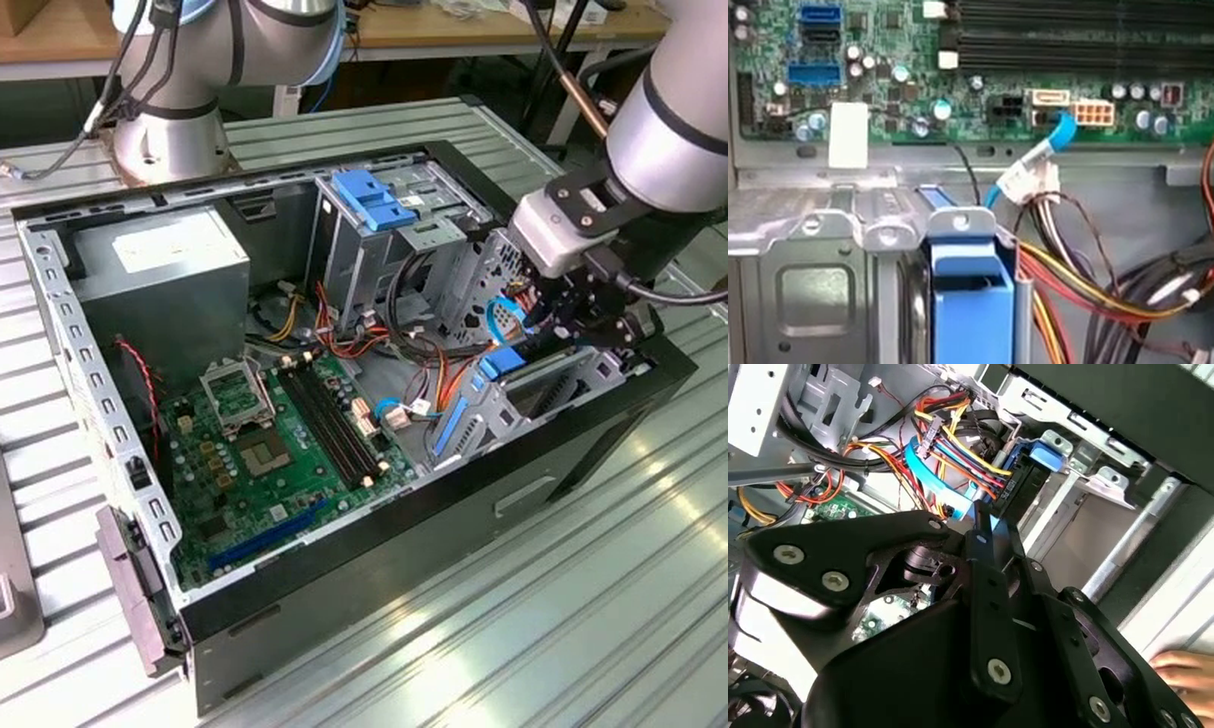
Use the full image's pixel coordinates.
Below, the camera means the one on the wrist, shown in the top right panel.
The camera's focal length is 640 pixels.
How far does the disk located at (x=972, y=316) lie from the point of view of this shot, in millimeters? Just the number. 162
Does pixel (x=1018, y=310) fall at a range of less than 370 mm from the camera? yes
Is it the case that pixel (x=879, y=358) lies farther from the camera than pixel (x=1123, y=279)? no
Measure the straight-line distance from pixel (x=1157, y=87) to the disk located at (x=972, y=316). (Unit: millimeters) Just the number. 187
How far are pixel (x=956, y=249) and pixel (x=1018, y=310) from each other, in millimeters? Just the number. 31
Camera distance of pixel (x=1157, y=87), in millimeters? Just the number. 306
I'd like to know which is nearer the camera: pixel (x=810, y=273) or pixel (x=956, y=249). pixel (x=956, y=249)
